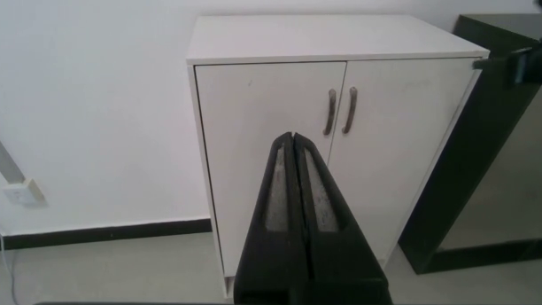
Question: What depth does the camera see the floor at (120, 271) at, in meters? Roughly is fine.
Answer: 0.95 m

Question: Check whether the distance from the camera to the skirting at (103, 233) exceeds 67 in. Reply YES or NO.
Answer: NO

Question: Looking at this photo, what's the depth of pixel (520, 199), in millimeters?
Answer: 796 mm

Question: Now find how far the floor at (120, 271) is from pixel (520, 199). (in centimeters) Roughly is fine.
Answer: 122 cm

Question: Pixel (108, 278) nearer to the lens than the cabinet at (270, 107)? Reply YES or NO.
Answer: NO

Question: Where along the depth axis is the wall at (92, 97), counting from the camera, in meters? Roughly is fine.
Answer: 0.72 m

